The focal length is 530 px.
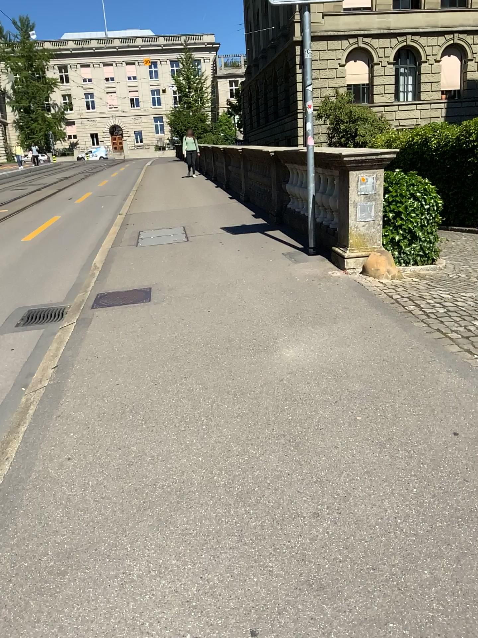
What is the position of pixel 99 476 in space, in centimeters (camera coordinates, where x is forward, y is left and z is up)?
(225, 60, -67)

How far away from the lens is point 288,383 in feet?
9.51

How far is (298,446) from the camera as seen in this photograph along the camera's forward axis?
2.33m

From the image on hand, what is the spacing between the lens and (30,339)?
4.05 meters

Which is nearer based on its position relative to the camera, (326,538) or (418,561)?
(418,561)

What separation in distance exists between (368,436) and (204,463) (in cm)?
74

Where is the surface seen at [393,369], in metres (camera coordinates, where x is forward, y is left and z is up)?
(2.98, -0.86, -0.29)

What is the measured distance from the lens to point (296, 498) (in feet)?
6.57

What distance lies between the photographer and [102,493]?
2135mm

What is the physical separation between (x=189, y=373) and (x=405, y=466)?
56.1 inches

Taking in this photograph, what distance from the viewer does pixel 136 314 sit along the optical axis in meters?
4.30

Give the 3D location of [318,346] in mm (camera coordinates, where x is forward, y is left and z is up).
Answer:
(3375, -500, -186)

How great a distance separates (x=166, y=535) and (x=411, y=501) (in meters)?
0.89

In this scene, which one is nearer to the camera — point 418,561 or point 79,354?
point 418,561

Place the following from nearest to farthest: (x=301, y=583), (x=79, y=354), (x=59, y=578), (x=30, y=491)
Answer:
(x=301, y=583) < (x=59, y=578) < (x=30, y=491) < (x=79, y=354)

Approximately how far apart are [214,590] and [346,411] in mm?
1180

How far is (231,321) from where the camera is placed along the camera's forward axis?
3.97 m

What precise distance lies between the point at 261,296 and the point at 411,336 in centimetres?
150

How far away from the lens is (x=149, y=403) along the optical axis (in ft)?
9.28

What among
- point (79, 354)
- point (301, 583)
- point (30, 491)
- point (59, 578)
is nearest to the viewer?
point (301, 583)

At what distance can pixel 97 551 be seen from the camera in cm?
184

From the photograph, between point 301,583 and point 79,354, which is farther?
point 79,354

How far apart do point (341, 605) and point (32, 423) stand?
1.83 m
